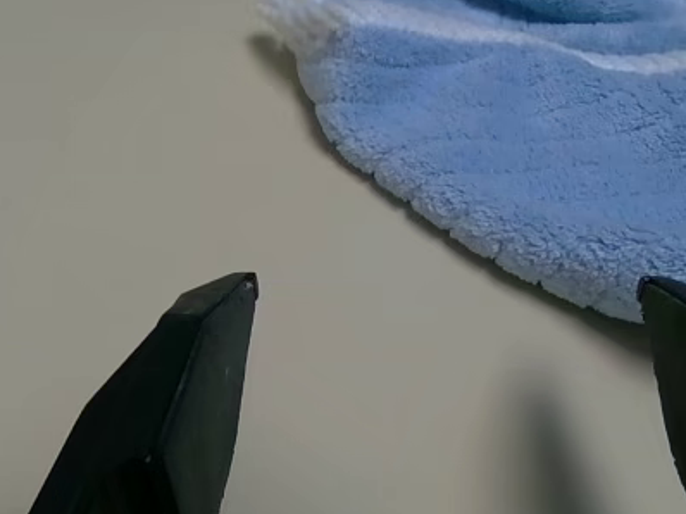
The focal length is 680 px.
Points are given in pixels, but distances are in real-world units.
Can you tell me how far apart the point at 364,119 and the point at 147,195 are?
0.211 ft

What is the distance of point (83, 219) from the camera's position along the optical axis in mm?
181

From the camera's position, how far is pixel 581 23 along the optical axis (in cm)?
23.8

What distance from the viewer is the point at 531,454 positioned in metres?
0.147

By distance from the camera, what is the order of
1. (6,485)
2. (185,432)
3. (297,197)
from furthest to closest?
1. (297,197)
2. (6,485)
3. (185,432)

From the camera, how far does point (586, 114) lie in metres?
0.198

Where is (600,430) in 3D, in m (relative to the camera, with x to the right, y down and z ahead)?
(0.058, 0.039, 0.151)

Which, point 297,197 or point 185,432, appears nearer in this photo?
point 185,432

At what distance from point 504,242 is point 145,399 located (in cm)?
11.1

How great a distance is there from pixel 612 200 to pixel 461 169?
1.64 inches

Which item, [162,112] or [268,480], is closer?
[268,480]

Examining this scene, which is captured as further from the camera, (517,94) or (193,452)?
(517,94)

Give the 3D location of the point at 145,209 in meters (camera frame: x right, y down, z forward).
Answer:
(-0.052, -0.013, 0.185)

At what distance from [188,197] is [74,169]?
3.3 cm

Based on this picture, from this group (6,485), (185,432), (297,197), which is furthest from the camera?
(297,197)

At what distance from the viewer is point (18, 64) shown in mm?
220

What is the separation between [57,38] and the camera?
0.230 meters

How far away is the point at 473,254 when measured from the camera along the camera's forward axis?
0.183m

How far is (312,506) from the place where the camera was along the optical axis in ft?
0.450

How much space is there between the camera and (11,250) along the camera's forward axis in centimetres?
17.3

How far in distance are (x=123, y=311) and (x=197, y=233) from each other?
29 millimetres

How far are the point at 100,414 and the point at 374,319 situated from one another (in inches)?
3.62

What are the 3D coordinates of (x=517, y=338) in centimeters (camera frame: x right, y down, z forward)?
(4.3, 2.0, 16.6)
